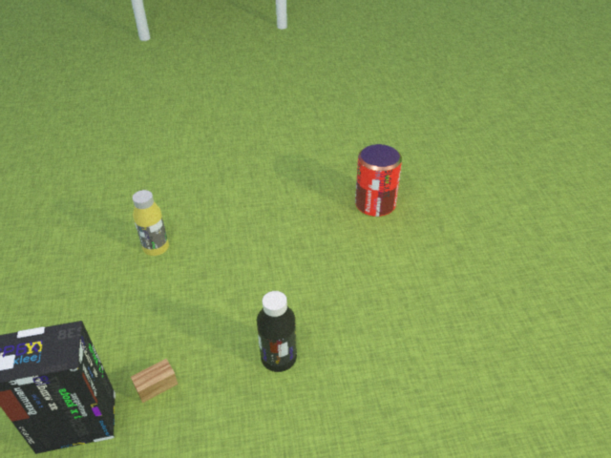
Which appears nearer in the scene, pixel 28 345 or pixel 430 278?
pixel 28 345

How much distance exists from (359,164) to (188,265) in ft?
1.084

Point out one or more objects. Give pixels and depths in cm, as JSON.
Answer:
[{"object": "can", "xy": [377, 179], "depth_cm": 94.4}, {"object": "block", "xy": [154, 380], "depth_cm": 73.6}]

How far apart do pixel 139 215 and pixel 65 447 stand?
349 mm

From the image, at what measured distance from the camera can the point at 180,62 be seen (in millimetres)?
1442

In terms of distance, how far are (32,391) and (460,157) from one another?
86.0cm

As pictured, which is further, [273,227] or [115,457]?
[273,227]

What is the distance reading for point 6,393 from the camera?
0.602 metres

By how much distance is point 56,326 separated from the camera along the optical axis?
639 mm

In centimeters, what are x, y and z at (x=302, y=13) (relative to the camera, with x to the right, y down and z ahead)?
(-1.0, -63.2, 165.7)

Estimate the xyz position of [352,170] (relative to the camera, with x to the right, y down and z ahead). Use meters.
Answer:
(0.093, -0.115, 1.105)

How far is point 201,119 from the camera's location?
1244mm

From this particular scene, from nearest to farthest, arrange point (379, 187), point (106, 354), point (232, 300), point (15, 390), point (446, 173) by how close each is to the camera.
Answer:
point (15, 390), point (106, 354), point (232, 300), point (379, 187), point (446, 173)

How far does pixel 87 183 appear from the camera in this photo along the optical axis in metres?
1.083

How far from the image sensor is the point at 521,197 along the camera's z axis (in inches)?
40.97

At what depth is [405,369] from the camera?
77.6cm

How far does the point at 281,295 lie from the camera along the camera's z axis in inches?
28.15

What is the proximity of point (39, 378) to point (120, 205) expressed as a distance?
48.4cm
